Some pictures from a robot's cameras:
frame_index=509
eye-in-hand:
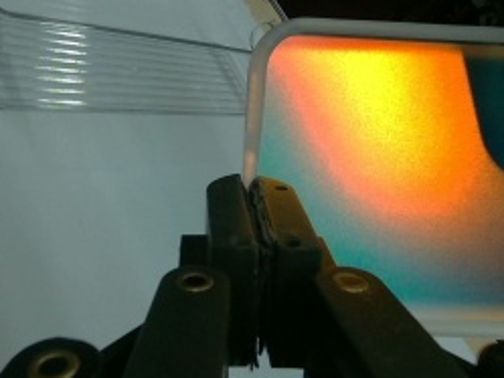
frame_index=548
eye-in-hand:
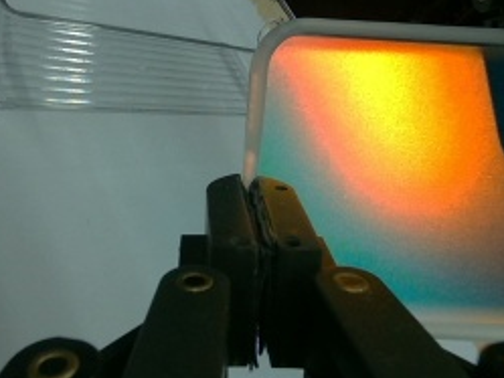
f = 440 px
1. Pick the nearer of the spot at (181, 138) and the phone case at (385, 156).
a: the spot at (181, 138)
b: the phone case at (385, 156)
b: the phone case at (385, 156)
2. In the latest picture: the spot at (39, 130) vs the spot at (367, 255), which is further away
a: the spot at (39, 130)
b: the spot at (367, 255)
a: the spot at (39, 130)
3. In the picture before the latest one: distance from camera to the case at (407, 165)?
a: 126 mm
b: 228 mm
a: 126 mm
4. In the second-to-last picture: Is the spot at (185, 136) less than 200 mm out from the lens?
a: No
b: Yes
a: No
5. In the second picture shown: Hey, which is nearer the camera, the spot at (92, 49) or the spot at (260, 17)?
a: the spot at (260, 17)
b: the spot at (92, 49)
b: the spot at (92, 49)
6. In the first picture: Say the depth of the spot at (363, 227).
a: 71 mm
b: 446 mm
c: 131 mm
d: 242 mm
c: 131 mm
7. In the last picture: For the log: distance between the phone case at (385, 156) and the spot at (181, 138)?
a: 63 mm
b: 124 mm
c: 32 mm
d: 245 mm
d: 245 mm
